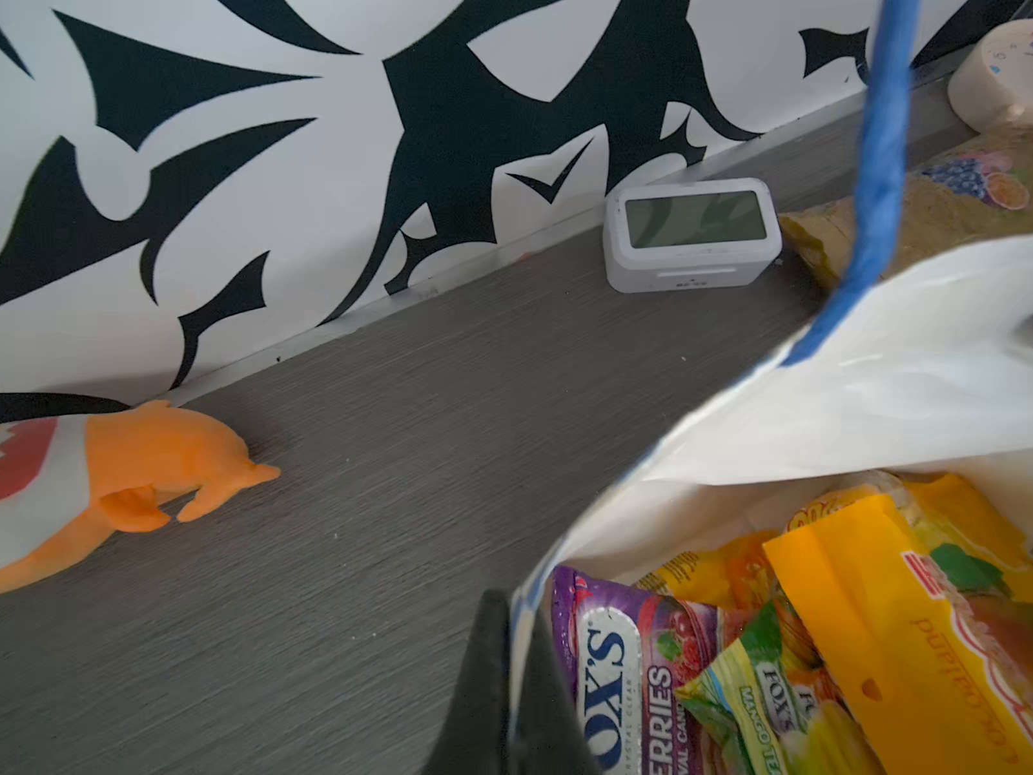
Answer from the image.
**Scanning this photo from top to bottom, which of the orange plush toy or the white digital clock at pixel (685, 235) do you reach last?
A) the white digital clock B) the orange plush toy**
B

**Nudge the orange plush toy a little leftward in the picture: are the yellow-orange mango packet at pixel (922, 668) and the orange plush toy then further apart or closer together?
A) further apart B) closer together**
A

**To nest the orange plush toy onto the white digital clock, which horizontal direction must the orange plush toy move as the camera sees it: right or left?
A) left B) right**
B

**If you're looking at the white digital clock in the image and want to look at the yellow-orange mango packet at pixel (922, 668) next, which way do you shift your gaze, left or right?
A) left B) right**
B

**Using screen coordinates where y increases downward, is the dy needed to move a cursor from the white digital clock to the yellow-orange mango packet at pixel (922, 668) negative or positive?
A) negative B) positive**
B

